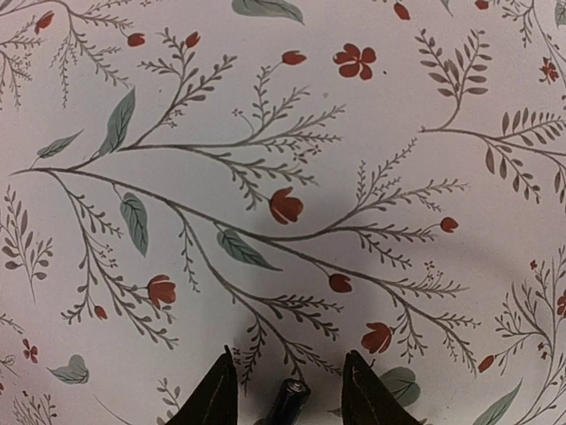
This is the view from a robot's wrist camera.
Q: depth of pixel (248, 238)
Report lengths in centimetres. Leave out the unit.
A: 9.9
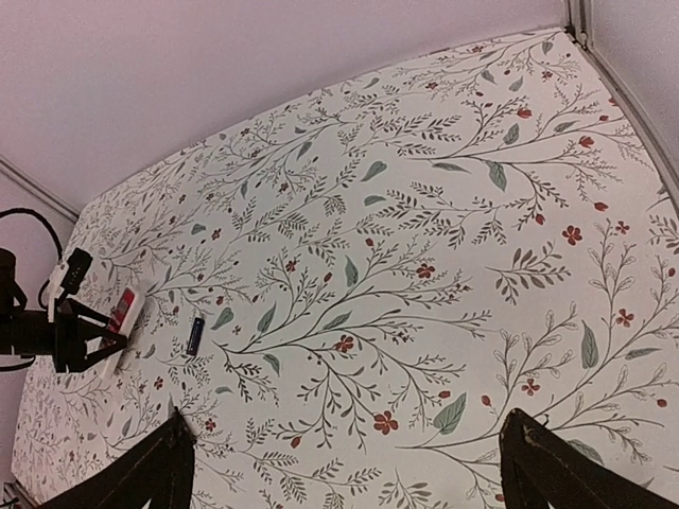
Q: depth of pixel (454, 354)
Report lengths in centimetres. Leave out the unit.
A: 25.2
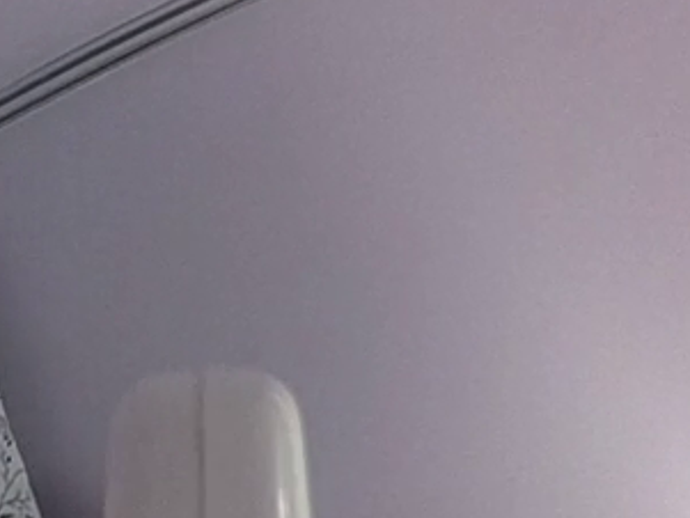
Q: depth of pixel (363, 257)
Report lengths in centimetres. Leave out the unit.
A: 79.7
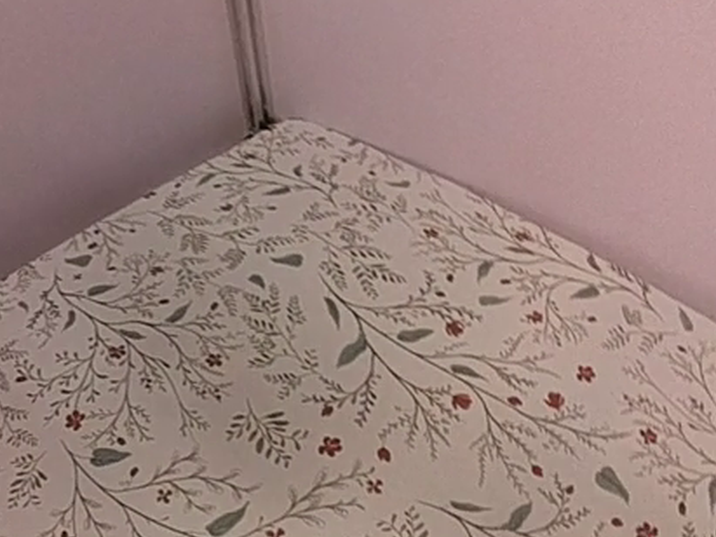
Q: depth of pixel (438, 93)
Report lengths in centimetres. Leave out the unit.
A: 61.2
